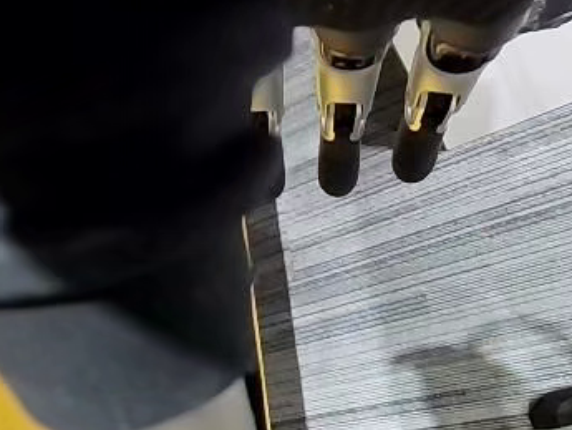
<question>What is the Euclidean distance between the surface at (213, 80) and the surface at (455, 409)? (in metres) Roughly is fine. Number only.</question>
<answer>0.55</answer>
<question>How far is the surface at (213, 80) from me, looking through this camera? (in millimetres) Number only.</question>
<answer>51</answer>
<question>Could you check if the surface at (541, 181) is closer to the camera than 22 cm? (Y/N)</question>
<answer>N.</answer>
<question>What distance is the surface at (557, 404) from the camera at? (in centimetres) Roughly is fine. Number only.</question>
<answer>47</answer>
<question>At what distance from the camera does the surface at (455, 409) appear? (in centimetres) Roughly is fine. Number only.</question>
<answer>52</answer>
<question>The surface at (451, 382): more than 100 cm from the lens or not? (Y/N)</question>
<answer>N.</answer>
